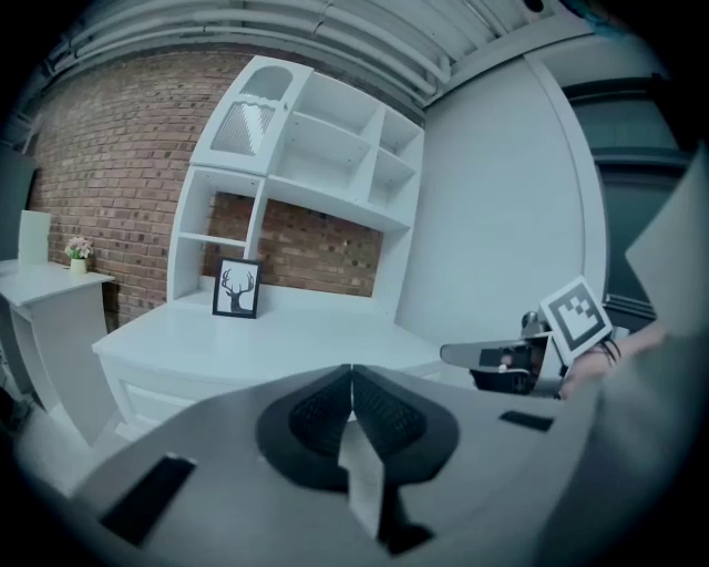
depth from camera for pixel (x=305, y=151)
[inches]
Somewhere near 29.1 inches.

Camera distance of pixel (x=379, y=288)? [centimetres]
I'd estimate 100.2 centimetres.

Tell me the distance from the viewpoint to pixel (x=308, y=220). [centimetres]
I'd estimate 89.4 centimetres.

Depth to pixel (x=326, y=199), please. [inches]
Somewhere near 26.3 inches.

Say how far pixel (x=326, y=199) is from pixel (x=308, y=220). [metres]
That's roughly 0.263 metres.

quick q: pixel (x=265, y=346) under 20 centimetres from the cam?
no

